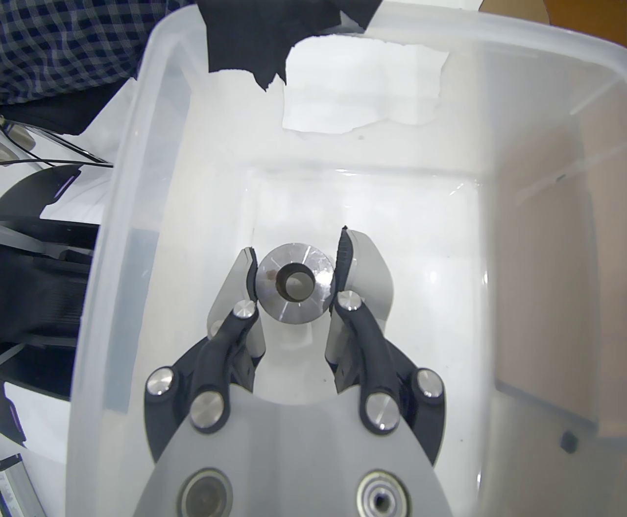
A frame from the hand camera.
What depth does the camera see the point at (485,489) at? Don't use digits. thirteen centimetres
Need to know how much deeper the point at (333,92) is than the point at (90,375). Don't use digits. five centimetres
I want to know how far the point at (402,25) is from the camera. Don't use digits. eight centimetres
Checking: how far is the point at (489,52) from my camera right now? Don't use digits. eight centimetres
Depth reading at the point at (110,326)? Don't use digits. six centimetres
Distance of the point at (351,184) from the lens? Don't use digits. seventeen centimetres
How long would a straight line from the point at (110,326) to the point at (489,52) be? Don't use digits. sixteen centimetres
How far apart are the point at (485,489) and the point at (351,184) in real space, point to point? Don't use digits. twenty-two centimetres
